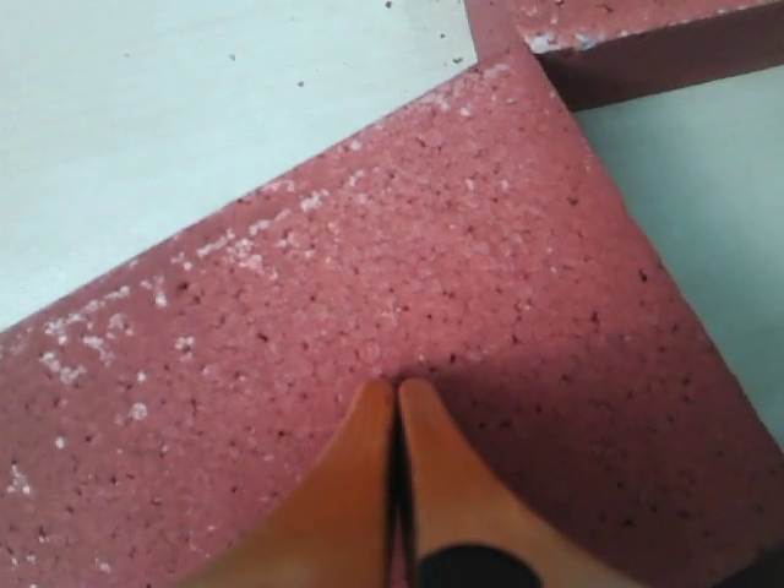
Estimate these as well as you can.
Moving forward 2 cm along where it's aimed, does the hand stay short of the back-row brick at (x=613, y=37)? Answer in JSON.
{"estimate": true}
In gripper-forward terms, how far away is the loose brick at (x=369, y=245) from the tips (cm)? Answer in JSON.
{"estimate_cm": 1.9}
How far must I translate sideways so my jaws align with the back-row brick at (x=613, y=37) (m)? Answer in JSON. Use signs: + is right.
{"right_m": 0.048}
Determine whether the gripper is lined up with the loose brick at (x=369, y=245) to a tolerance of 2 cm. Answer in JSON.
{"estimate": false}
